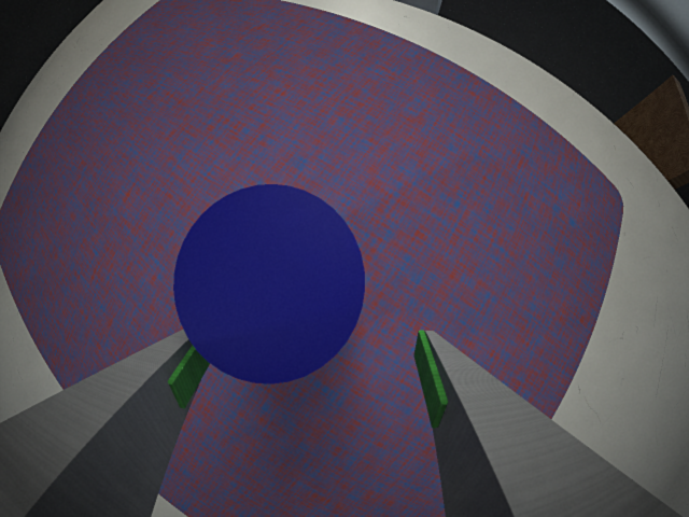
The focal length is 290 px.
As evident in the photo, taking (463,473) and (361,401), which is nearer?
(463,473)

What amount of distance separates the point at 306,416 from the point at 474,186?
134 millimetres

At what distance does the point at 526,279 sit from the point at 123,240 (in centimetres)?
21.3

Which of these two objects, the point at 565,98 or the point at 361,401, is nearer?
the point at 361,401

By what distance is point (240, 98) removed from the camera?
5.58 inches

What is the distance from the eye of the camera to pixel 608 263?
0.125m

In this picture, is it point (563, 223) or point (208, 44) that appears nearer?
point (563, 223)

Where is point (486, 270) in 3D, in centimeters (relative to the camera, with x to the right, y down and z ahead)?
(6.6, 0.6, 12.5)

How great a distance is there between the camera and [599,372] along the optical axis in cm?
11.5

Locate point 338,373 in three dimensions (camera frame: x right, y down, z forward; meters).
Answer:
(-0.003, 0.049, 0.118)

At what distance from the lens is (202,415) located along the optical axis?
114 millimetres

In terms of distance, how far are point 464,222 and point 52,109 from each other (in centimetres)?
36.6

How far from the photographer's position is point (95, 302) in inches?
4.81

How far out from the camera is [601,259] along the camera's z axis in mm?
126

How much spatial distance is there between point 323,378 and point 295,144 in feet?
0.363

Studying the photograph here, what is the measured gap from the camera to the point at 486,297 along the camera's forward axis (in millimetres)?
123

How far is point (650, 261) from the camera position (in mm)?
126
